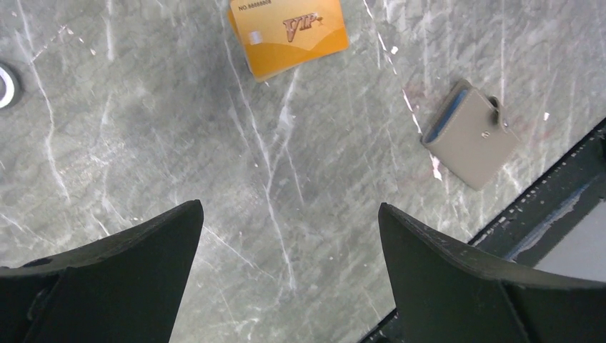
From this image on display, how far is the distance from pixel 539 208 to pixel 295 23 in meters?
0.41

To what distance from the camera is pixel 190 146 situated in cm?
23.9

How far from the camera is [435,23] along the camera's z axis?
0.29m

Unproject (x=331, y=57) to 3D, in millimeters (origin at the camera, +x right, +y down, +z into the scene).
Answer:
(25, -99, 263)

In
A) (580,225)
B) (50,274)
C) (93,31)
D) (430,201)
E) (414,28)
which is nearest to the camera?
(50,274)

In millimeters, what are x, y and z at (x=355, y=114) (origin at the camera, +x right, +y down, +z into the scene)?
(49, -54, 284)

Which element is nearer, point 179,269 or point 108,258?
point 108,258

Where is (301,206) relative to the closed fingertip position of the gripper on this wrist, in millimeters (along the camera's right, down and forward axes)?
(5, 13, 137)

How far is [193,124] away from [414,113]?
21.0cm

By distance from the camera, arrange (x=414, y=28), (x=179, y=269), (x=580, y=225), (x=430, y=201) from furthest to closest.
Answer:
(x=580, y=225), (x=430, y=201), (x=414, y=28), (x=179, y=269)

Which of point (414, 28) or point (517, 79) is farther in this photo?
point (517, 79)

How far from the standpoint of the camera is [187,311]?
27.0 cm

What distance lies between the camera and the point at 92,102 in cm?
20.9

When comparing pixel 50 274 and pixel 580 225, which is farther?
pixel 580 225

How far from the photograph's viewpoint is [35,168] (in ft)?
0.68

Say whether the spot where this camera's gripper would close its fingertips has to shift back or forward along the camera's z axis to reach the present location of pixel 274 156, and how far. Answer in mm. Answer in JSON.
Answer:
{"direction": "forward", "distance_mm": 116}

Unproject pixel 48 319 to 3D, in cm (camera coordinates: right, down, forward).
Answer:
(-5.0, 2.9, 6.0)

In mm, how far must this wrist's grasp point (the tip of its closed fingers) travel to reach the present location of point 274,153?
122

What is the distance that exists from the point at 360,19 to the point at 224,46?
0.12 meters

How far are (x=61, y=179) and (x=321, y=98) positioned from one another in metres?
0.20

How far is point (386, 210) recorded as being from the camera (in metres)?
0.14

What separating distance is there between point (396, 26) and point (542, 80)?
22.0cm

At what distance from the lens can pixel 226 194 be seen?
258mm

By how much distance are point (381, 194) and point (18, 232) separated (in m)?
0.30

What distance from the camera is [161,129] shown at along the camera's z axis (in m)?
0.23

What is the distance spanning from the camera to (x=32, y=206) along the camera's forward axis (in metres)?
0.21

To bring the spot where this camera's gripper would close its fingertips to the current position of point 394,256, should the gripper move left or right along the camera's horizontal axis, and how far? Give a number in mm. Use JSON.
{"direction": "right", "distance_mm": 43}
